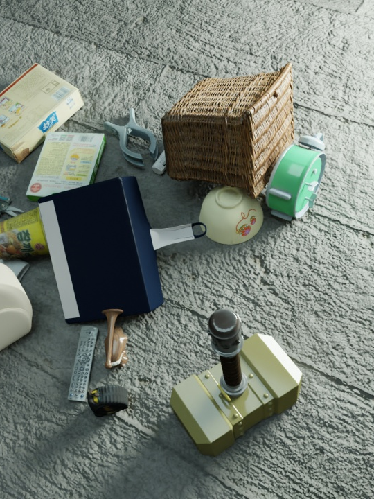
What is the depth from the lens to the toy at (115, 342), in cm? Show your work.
Edge pixels: (114, 309), (116, 366)
Actual size parallel to the image plane ≈ 9.9 cm
Size in the image = √((116 - 114)² + (366 - 309)²) = 57 px
Focal length ≈ 640 px
Depth = focal length · actual size / size in the image = 640 · 9.9 / 57 = 111.2 cm
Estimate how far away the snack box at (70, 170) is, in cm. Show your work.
Edge pixels: (27, 197), (104, 134)
Actual size parallel to the image plane ≈ 20.8 cm
Size in the image = √((104 - 27)² + (197 - 134)²) = 99 px
Depth = focal length · actual size / size in the image = 640 · 20.8 / 99 = 134.5 cm
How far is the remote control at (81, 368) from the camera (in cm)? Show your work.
Edge pixels: (90, 325), (76, 401)
Actual size parallel to the image plane ≈ 13.5 cm
Size in the image = √((90 - 76)² + (401 - 325)²) = 77 px
Depth = focal length · actual size / size in the image = 640 · 13.5 / 77 = 112.2 cm
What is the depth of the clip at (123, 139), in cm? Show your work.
Edge pixels: (129, 109), (157, 154)
Actual size parallel to the image plane ≈ 11.1 cm
Size in the image = √((157 - 129)² + (154 - 109)²) = 53 px
Depth = focal length · actual size / size in the image = 640 · 11.1 / 53 = 134.0 cm
